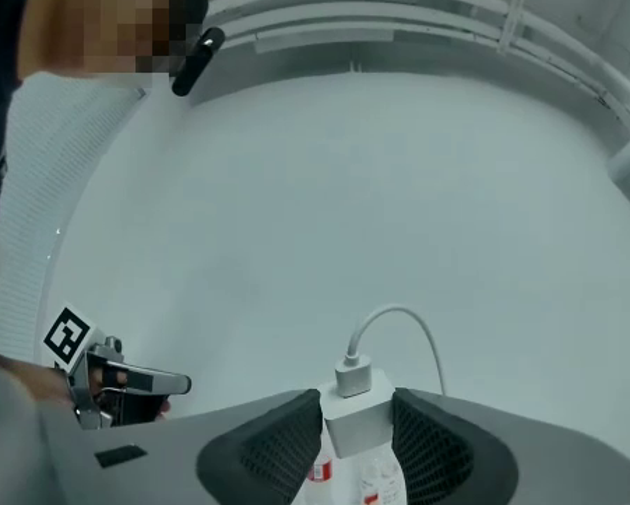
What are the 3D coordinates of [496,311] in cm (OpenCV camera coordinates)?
(50.4, 15.3, 43.8)

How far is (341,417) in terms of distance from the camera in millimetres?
83

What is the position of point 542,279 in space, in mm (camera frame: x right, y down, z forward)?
(718, 57, 431)

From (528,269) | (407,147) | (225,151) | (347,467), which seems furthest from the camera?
(225,151)

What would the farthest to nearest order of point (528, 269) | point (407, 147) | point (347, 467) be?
1. point (407, 147)
2. point (528, 269)
3. point (347, 467)

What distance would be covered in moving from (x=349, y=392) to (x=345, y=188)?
2.249 ft

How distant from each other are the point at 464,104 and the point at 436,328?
116.4cm

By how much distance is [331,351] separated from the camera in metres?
0.501

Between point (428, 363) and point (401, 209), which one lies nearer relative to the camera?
point (428, 363)

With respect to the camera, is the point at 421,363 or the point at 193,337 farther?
the point at 193,337

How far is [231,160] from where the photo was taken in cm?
89.5

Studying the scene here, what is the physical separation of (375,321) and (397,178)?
49.3cm

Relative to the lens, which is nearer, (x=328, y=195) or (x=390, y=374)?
(x=390, y=374)

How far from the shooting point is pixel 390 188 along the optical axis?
2.215 ft

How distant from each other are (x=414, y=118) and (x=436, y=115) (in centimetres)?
12.4

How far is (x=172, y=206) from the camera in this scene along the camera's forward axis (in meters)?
0.862

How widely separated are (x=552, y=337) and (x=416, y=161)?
76.6 centimetres

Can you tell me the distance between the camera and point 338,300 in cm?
55.4

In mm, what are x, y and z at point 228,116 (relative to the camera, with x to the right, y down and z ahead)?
(-496, -747, 1093)

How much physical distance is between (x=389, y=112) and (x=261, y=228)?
0.769 metres

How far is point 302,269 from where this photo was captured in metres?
0.613

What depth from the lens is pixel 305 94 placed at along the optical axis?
1043 mm

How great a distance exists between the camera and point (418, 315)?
1.584 feet
